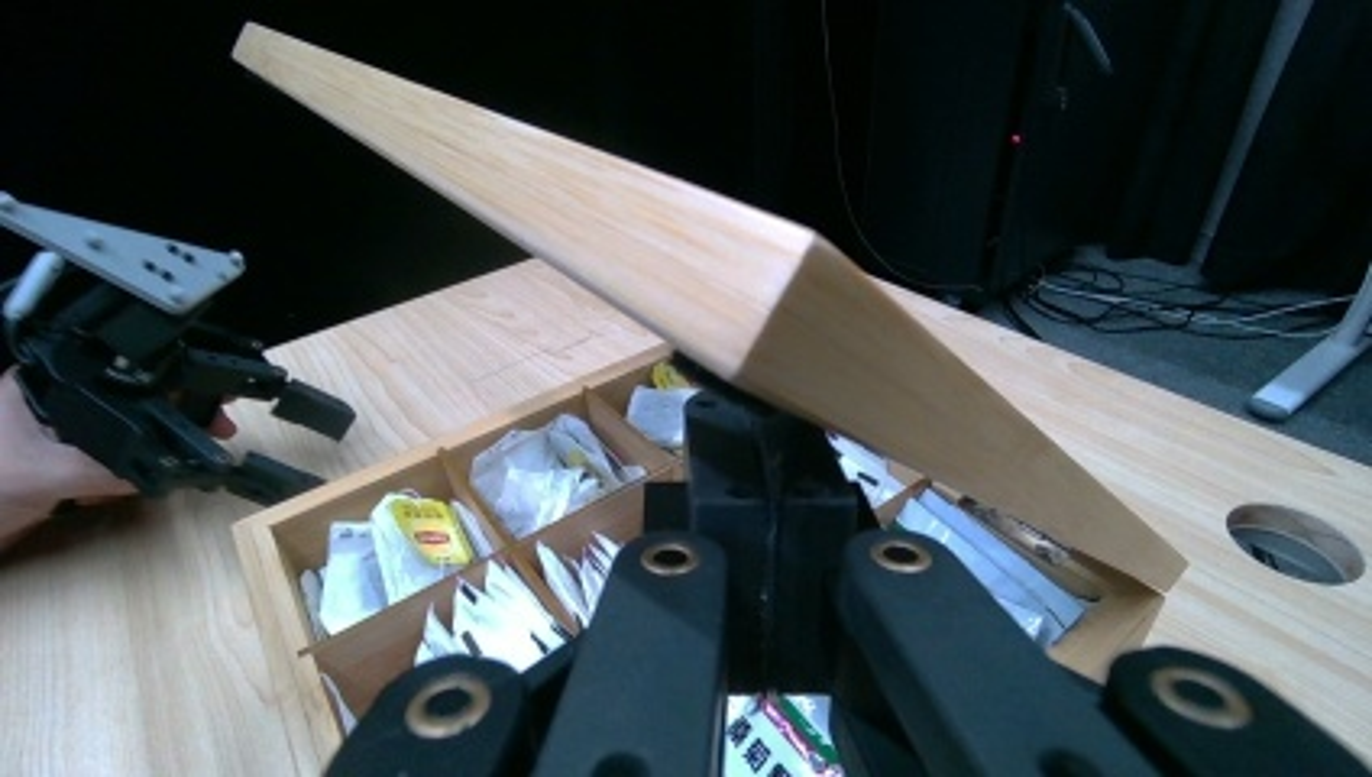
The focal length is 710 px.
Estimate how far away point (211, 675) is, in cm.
29.6
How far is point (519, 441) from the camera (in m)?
0.306
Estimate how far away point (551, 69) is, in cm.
110.6
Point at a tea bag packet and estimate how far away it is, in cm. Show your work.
Pixel: (354, 590)
Edges: (325, 577), (380, 577)
Apparent span = 380 - 325 = 55 px
True span ≈ 2.1 cm
Distance = focal length · true span / apparent span = 710 · 2.1 / 55 = 27.1 cm
